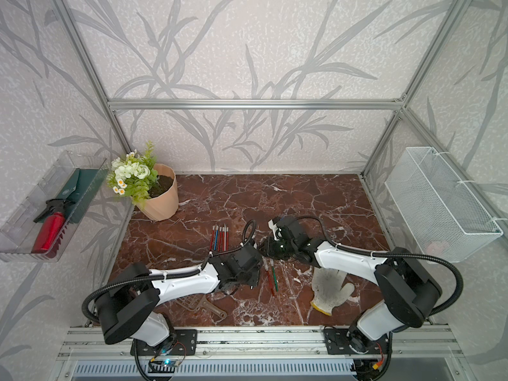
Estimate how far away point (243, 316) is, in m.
0.804
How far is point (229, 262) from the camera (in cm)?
67.1
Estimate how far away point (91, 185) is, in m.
0.692
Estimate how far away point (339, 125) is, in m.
1.067
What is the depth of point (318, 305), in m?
0.817
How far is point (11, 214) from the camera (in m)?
0.583
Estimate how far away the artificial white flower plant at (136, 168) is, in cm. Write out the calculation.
Actual span ≈ 16.6 cm
Endpoints: (114, 159), (157, 178)
Span in pixels = √((157 − 114)² + (178 − 159)²) = 47 px
Focal length ≈ 240 px
Depth = focal length × actual span / span in pixels = 240 × 16.6 / 47 = 84.8 cm
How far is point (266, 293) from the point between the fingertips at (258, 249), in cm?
15.3
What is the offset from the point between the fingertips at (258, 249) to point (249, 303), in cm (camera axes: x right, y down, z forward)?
-3.3, 17.5, -4.9
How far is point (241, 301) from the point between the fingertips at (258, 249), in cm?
18.6
